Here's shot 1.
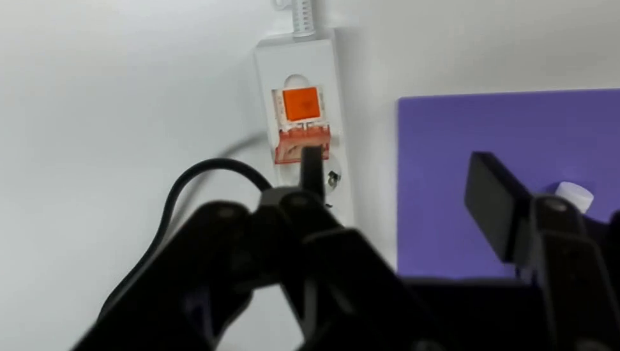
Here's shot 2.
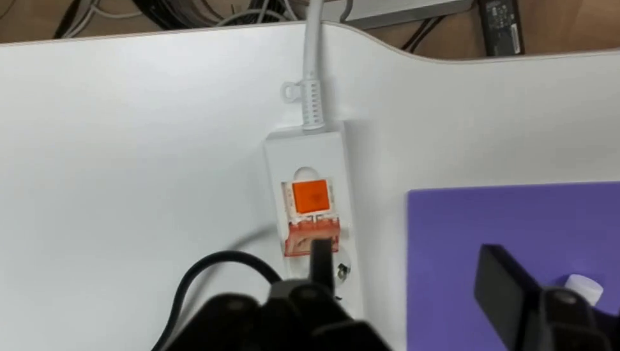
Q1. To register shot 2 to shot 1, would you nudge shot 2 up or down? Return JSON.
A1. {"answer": "up"}

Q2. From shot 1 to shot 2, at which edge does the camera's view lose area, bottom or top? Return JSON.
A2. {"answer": "bottom"}

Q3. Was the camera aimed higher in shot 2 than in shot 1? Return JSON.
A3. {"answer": "yes"}

